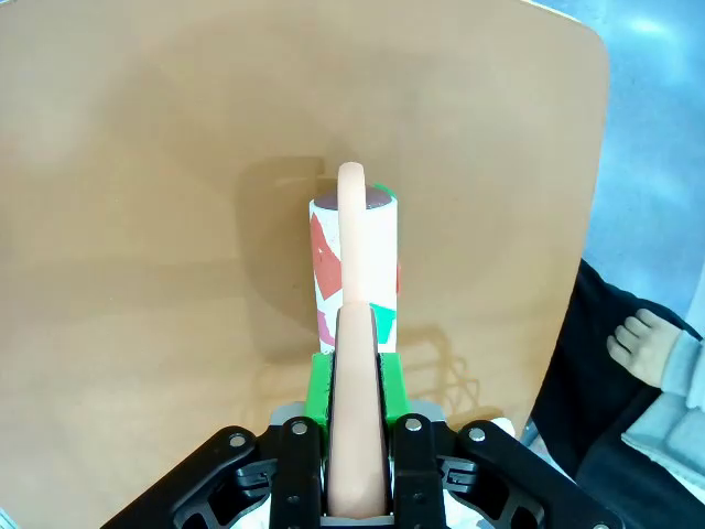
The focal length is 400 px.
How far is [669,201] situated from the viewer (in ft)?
5.157

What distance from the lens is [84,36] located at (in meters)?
0.140

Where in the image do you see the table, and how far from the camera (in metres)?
[166,164], 0.187 metres

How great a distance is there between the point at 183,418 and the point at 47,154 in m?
0.198

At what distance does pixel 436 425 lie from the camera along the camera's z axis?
0.107 m

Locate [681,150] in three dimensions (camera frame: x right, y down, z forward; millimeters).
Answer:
(1674, -610, 1467)

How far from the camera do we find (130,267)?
0.665ft

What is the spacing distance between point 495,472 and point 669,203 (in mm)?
2224

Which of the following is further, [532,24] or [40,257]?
[532,24]

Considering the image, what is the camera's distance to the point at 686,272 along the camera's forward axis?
195.6cm

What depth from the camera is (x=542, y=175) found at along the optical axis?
0.890ft

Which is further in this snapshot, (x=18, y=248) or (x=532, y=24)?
(x=532, y=24)

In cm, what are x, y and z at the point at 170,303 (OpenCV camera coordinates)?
(-10.8, 2.0, 22.1)

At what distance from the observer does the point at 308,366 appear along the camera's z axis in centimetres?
27.4

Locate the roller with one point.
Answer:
[355, 258]

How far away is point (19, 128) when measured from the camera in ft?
0.478

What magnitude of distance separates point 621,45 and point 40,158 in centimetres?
172.4

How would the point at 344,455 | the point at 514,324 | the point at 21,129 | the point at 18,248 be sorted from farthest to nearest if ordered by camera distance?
1. the point at 514,324
2. the point at 18,248
3. the point at 21,129
4. the point at 344,455

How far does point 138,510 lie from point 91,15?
0.207 metres
